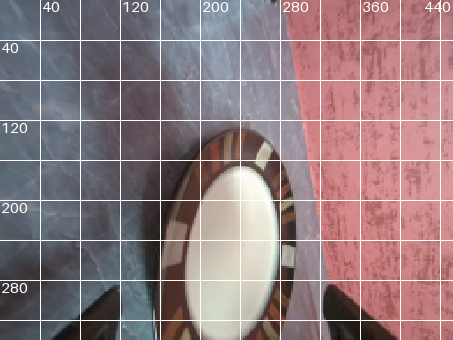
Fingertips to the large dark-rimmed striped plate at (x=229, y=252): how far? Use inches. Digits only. 3.9
